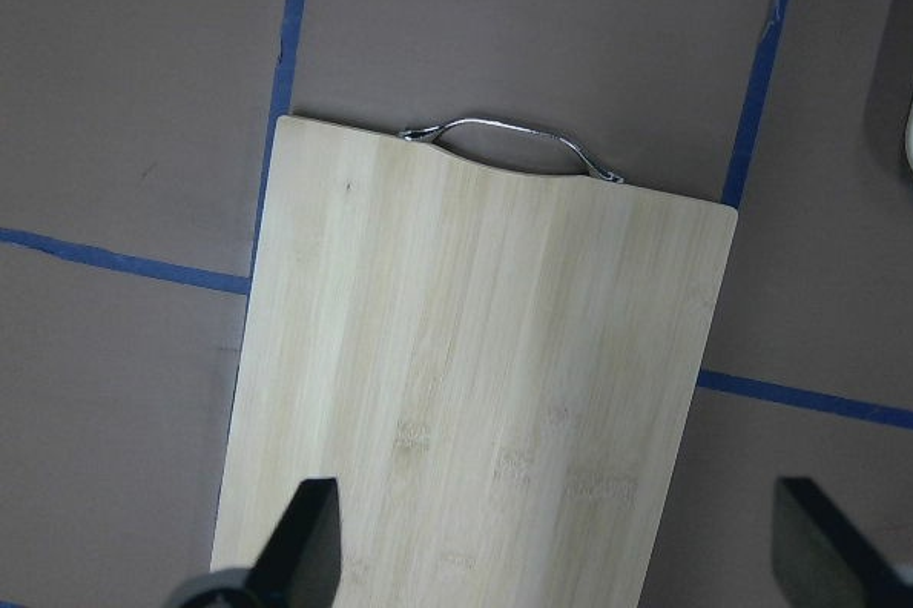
How far should the hand move laterally to line up with the wooden cutting board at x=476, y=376 in millimeters? A rough figure will do. Reply in plain English. The side-to-side move that centers the gripper on the wooden cutting board is 24 millimeters left.
How far forward is the wooden cutting board, measured from the fingertips along where the gripper points in millimeters? A rough figure will do. Reply in plain English. Looking down the gripper's axis, the fingertips are behind the wooden cutting board by 216 millimeters.
